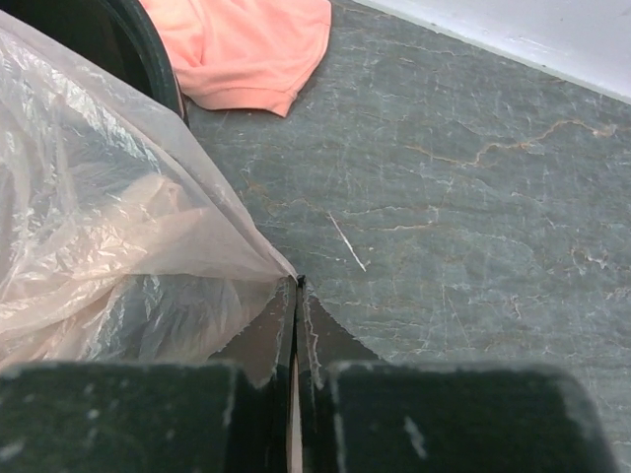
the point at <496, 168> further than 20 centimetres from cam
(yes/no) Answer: yes
